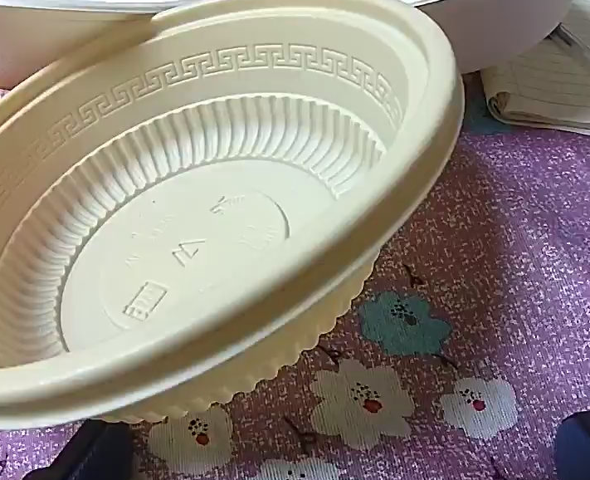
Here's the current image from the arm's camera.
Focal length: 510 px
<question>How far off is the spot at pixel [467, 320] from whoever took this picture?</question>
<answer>Approximately 13 centimeters.</answer>
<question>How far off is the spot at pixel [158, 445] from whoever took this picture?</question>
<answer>Approximately 11 centimeters.</answer>
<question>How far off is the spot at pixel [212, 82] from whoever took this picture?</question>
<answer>Approximately 16 centimeters.</answer>
